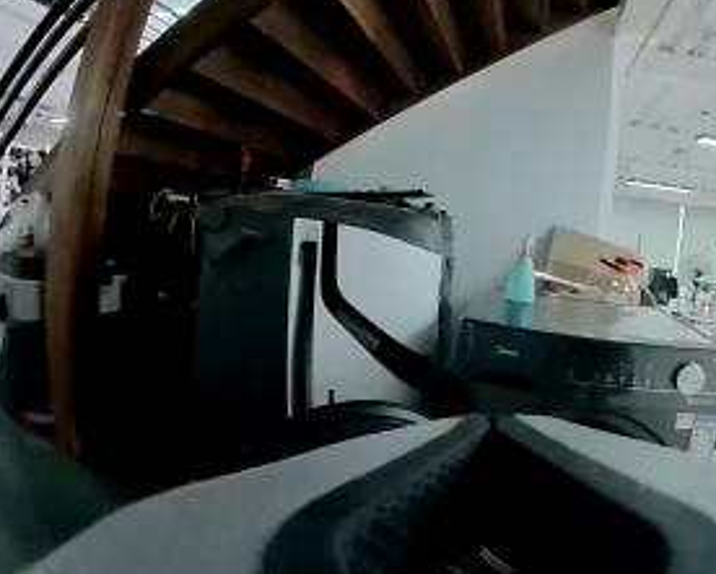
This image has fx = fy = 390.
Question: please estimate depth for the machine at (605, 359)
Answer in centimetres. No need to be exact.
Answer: 68cm, roughly.

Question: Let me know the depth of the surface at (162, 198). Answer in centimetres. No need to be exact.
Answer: The depth is 184cm.

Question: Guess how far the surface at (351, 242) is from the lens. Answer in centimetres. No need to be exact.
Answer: I'd estimate 100cm.

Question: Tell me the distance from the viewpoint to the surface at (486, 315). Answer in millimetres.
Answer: About 833mm from the camera.

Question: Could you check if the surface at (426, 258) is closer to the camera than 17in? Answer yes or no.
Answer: no

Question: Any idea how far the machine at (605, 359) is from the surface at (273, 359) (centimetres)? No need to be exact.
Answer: I get 80cm.

